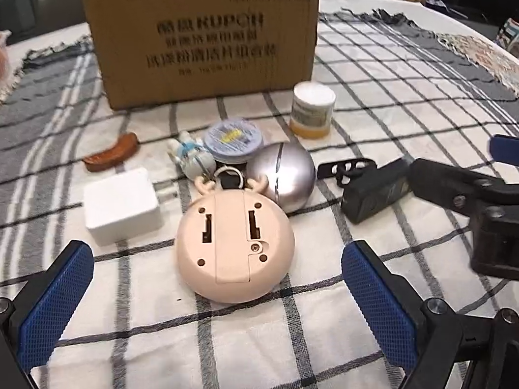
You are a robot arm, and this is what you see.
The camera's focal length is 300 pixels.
Prompt: If the photo is cropped starting at the lower edge, would the white-lidded jar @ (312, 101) be removed before the white charger? Return JSON.
Response: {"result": "no"}

Prompt: After rotating this photo by 360 degrees, is the white-lidded jar to the right or left of the white charger? Return JSON.
Response: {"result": "right"}

Prompt: To slide the white charger away from the centre of the photo, which side of it should you push on, right or left? Return JSON.
Response: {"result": "right"}

Prompt: If you could just squeeze the white charger through an opening, would the cardboard box @ (202, 23) make it through that same opening? Return JSON.
Response: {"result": "no"}

Prompt: A tally swapped the sizes of the two items. Which item, the cardboard box @ (202, 23) or the white charger, did it record as the large one? Return JSON.
Response: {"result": "the white charger"}

